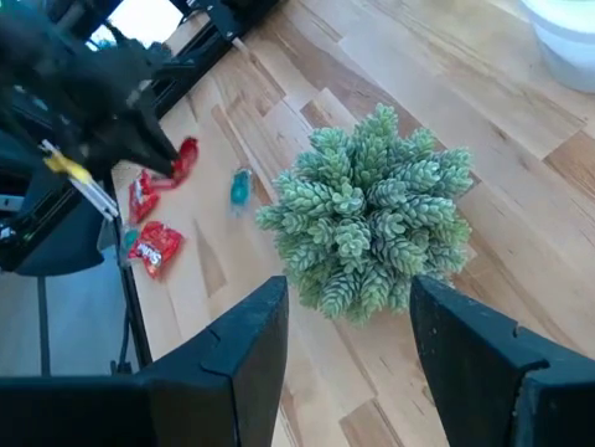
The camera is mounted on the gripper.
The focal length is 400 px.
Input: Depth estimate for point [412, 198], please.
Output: Approximately 246 millimeters
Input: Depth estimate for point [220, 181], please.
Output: Approximately 534 millimeters
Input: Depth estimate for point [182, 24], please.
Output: Approximately 747 millimeters
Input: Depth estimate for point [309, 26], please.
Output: Approximately 550 millimeters
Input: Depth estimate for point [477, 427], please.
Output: Approximately 70 millimeters
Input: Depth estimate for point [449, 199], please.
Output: Approximately 252 millimeters
